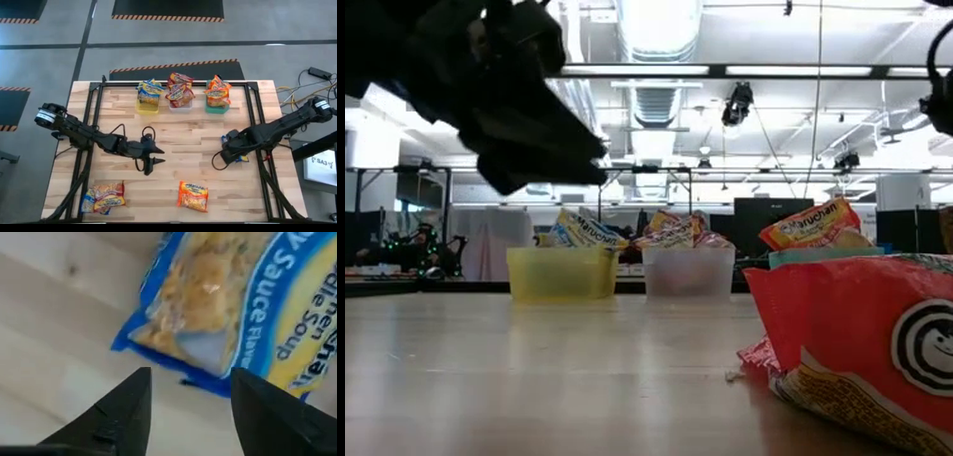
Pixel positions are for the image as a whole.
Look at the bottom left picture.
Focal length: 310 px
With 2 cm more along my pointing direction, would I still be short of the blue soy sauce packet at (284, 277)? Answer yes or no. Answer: Yes.
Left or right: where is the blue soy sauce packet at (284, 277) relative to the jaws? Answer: Right.
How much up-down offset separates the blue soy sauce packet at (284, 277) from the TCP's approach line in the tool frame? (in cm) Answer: 3.1 cm up.
